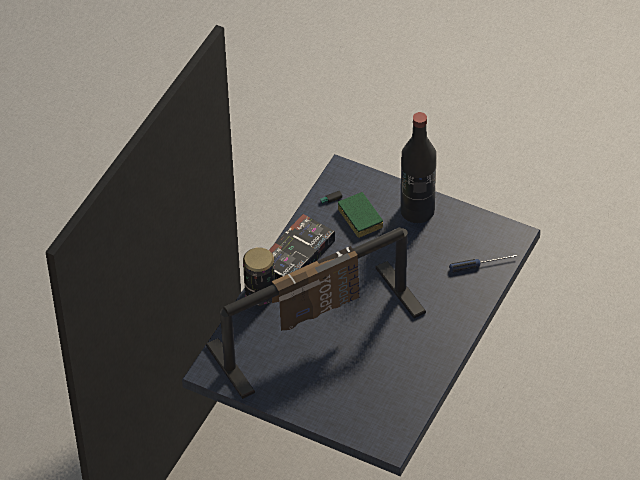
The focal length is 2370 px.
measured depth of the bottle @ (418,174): 5.08 m.
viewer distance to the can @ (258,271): 4.97 m.
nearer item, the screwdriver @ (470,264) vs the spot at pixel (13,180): The screwdriver @ (470,264).
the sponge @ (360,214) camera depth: 5.19 m.
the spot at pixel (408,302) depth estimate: 5.04 m.
